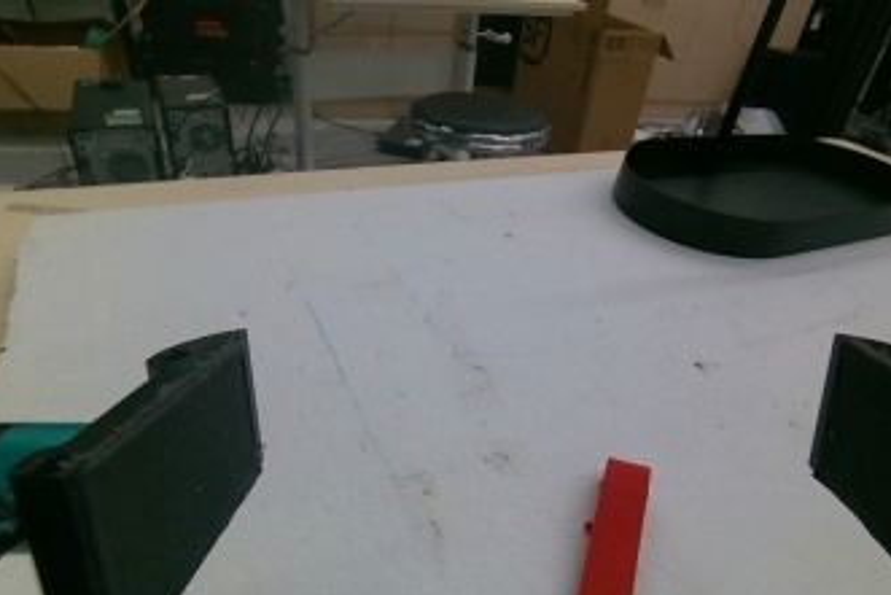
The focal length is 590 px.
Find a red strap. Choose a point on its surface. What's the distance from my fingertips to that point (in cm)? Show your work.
Where the fingertips would meet: at (530, 355), depth ≈ 11.2 cm
Red strap: at (612, 547), depth ≈ 19.1 cm
Ahead = object depth - fingertip depth = 19.1 - 11.2 = 7.9 cm
Right of the fingertips ≈ 3.5 cm
Down from the fingertips ≈ 6.8 cm
Distance = √(ahead² + right² + down²) = √(7.9² + 3.5² + 6.8²) = 11.0 cm
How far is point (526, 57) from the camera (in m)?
2.380
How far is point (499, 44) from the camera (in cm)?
250.2
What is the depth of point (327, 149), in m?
2.190
